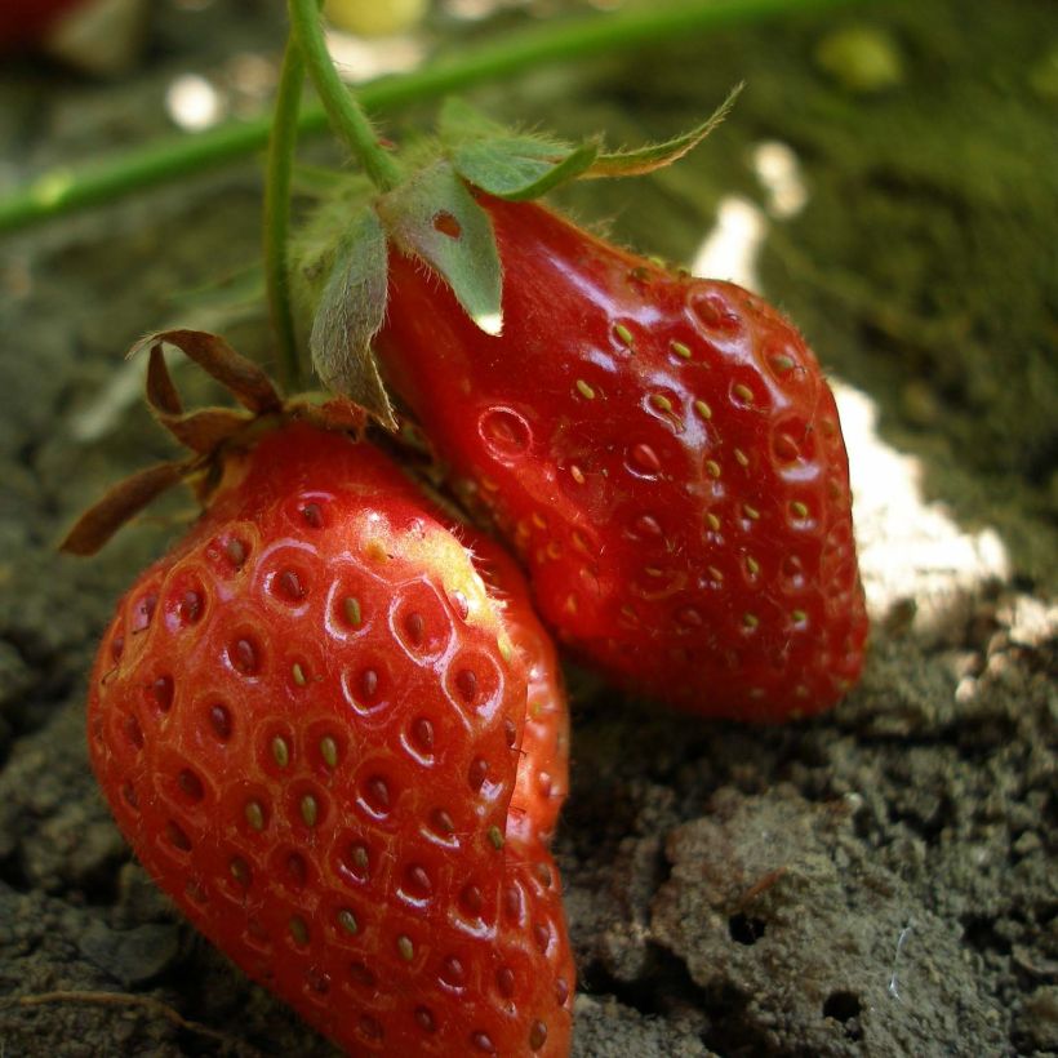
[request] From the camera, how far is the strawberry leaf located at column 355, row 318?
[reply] 10.8 cm
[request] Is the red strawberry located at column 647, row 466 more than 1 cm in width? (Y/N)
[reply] Y
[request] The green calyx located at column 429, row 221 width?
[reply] 2.8 cm
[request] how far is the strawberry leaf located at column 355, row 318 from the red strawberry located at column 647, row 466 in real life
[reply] 1.8 cm
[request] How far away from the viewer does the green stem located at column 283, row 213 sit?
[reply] 11.8 cm
